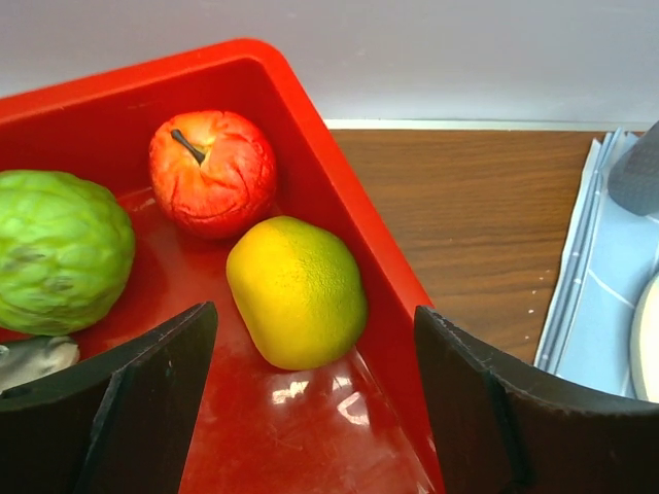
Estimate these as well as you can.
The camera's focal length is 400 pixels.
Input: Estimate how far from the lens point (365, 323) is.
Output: ~192 millimetres
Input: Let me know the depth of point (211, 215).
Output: ~193 millimetres
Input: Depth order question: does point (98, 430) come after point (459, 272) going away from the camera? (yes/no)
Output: no
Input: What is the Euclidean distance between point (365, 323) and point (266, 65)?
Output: ~137 millimetres
